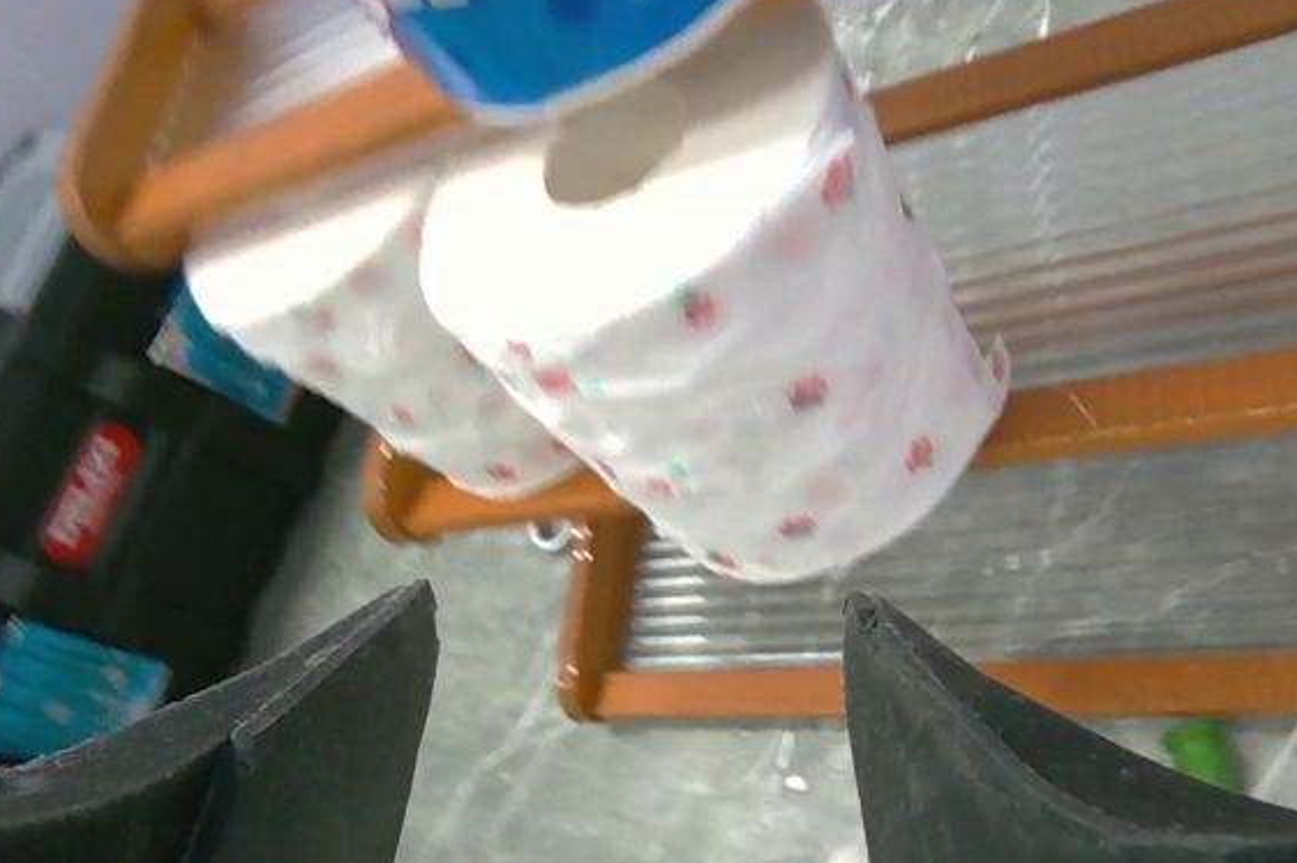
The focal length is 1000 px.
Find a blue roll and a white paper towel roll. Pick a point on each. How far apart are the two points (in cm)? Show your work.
Blue roll: pixel (534, 21), depth ≈ 17.4 cm
White paper towel roll: pixel (684, 271), depth ≈ 18.8 cm
Gap in the image plane ≈ 4.8 cm
Depth gap = 18.8 − 17.4 = 1.4 cm
Total distance = √(gap in the image plane² + depth gap²) = √(4.8² + 1.4²) = 5.0 cm
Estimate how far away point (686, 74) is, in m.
0.216
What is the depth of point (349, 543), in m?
0.641
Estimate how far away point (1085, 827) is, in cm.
6.4
